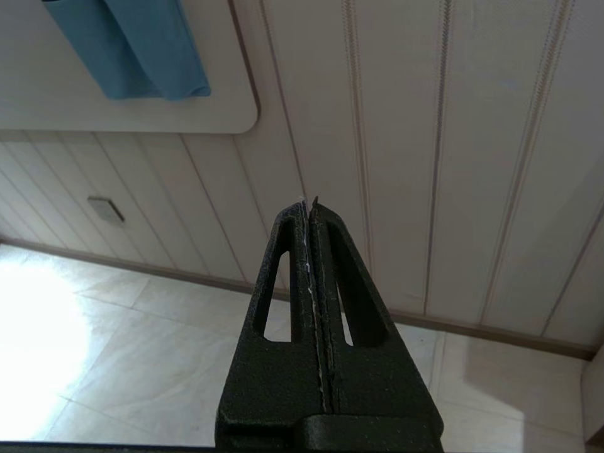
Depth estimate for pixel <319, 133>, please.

64.6 cm

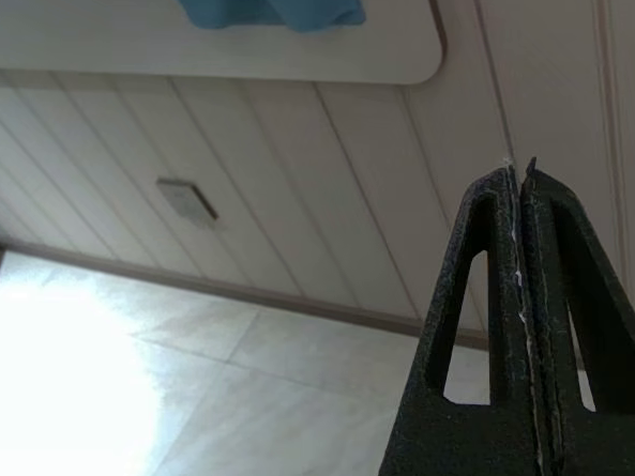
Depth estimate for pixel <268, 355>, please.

134.0 cm

